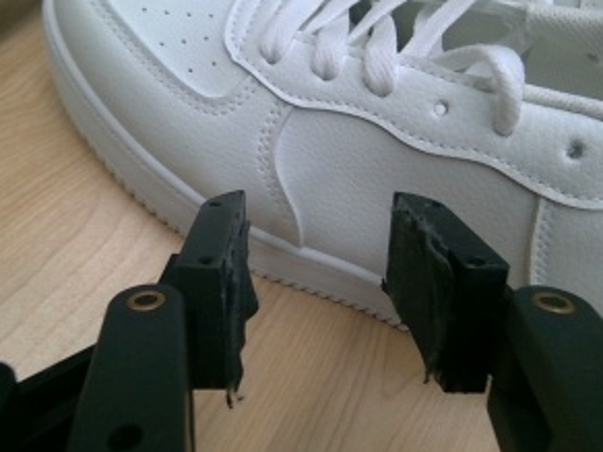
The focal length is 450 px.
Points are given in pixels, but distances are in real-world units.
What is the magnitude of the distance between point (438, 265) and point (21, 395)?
0.235 ft

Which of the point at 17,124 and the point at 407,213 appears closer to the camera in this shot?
the point at 407,213

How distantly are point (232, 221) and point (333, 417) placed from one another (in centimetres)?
9.8

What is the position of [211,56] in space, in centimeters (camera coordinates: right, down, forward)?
(-2.5, -4.7, 12.1)

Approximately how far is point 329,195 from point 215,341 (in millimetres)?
61

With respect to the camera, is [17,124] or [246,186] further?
[17,124]

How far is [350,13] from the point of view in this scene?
0.126 m

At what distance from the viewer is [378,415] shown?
165 mm

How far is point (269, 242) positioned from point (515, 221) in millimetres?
73

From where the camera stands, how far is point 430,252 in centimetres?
8.9

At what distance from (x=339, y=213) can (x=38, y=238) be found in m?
0.105

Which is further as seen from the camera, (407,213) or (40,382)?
(407,213)

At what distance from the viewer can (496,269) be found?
0.255 feet

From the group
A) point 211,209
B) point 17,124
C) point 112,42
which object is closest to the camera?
point 211,209

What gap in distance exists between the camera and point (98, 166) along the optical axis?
0.167 meters

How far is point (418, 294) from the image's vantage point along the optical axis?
9.5 cm

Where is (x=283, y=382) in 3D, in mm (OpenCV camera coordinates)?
(-6, 55, 158)

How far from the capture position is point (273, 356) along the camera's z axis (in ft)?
0.527

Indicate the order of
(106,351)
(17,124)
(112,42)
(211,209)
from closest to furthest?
(106,351), (211,209), (112,42), (17,124)

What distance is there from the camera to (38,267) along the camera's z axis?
14.6 cm

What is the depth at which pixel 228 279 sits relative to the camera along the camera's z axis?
0.083 metres

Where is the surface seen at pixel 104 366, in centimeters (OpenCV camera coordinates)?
(-2.6, 1.9, 5.8)
